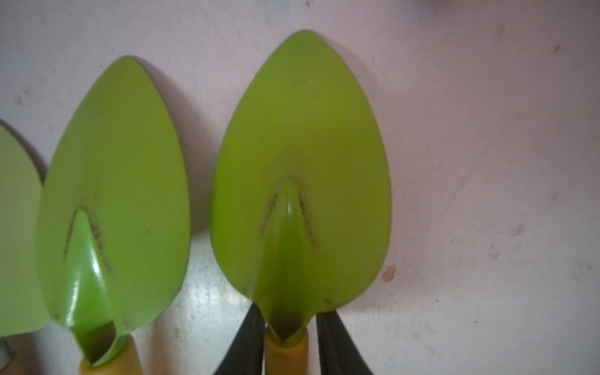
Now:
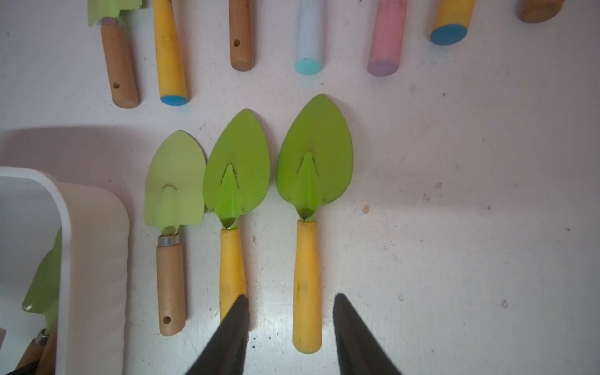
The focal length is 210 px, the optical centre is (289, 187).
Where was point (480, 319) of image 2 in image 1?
out of view
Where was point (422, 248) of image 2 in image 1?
[476, 333]
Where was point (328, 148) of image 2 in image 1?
[330, 172]
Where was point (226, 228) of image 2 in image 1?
[91, 363]
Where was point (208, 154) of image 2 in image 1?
[46, 162]
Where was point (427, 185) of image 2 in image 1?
[499, 229]
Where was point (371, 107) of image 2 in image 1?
[412, 68]
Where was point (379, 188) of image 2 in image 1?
[414, 236]
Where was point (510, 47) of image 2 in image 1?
out of view
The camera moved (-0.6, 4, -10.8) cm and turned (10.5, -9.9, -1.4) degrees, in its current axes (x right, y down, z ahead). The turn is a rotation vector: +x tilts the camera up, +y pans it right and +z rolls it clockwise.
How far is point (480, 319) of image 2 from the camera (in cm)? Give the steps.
Match in image 1: out of view, so can't triangulate
Depth ≈ 17.4 cm
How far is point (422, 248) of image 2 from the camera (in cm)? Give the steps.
Match in image 1: (476, 333)
Lens distortion: small, but non-square pixels can throw off triangulation
Depth ≈ 18.4 cm
